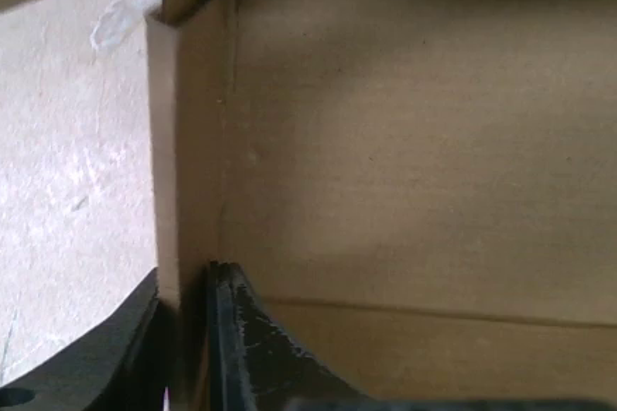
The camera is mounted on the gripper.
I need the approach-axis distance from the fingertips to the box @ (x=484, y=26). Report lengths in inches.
1.2 inches.
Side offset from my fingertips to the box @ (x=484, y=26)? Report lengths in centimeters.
6.3 centimeters to the right.
